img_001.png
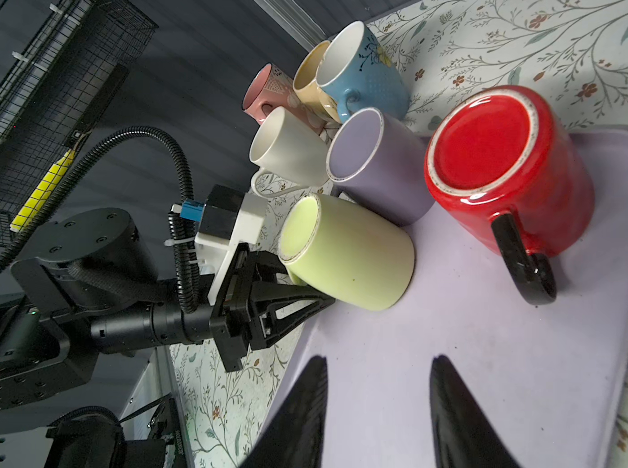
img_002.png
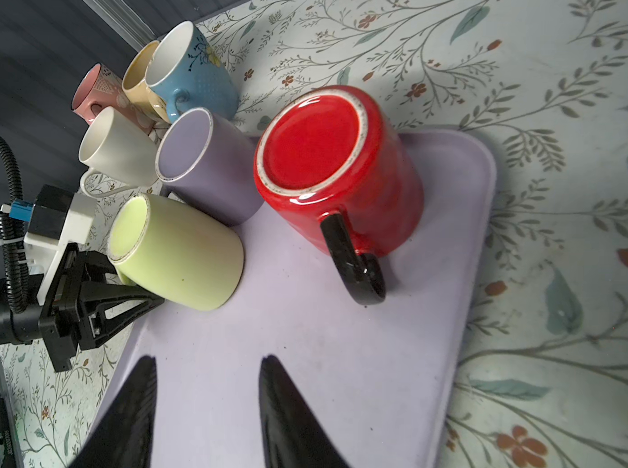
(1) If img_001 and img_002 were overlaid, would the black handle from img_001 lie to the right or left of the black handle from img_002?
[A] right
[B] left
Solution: [A] right
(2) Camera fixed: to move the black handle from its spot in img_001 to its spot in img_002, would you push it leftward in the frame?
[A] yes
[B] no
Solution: [A] yes
